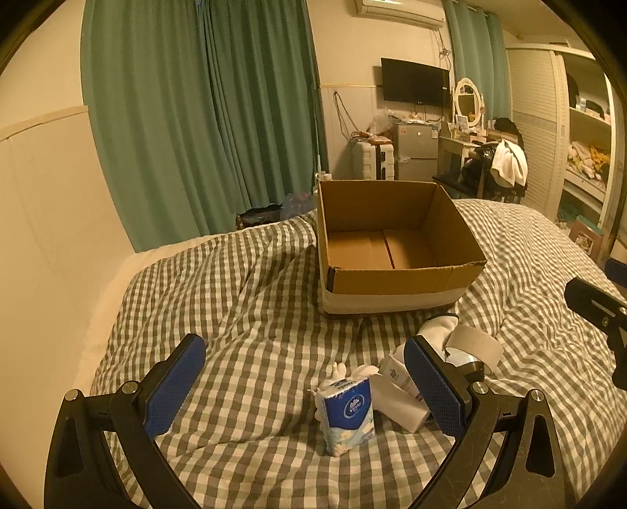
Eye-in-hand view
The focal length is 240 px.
Question: How far is the point at (437, 327) from me, looking through this camera? Answer in a sentence.
Answer: The depth is 28.0 cm.

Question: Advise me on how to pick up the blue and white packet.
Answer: Grip it gently by its sides, since a soft packet could be crushed by a hard squeeze.

Question: I'm trying to figure out how much farther back the spot at pixel (125, 321) is than the spot at pixel (325, 411). Any idea? Tell me briefly.
Answer: By about 18.3 cm.

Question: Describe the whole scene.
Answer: A bedroom is seen from above a bed with a checked cover, where an open cardboard box sits behind a small group of white items and a blue and white packet. Green curtains hang at the left, and a screen, a small fridge, an oval mirror and an open wardrobe are in the background. Dark gripper fingers with blue pads reach in from the bottom of the view.

Question: So how far away from us is the blue tissue pack at (347, 415) in this picture? Tell me briefly.
Answer: 17.7 cm, roughly.

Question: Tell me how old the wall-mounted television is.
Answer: The photo doesn't show the television's age, so I can't tell.

Question: closer one? the spot at pixel (394, 462) / the white tube at (397, 382)
Tell me briefly.
Answer: Looks like the spot at pixel (394, 462).

